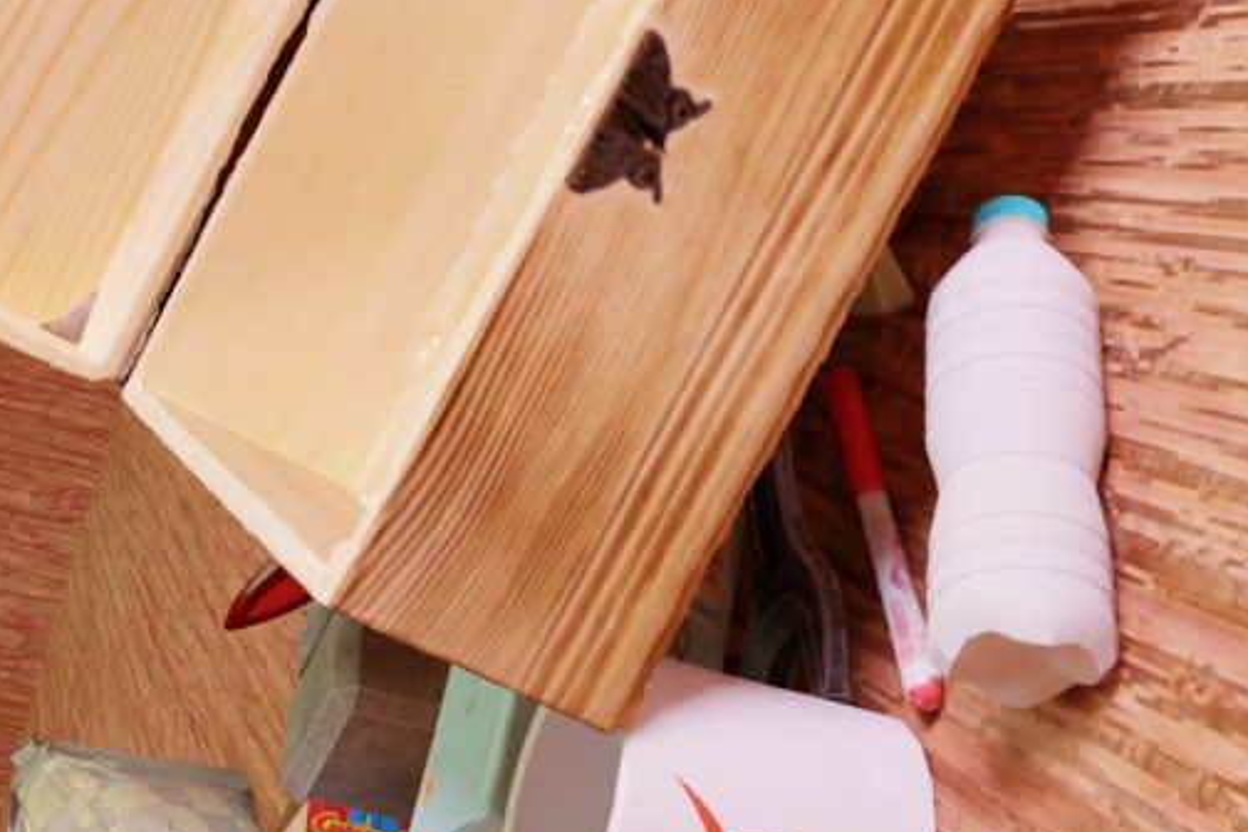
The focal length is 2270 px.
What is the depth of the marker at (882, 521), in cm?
66.6
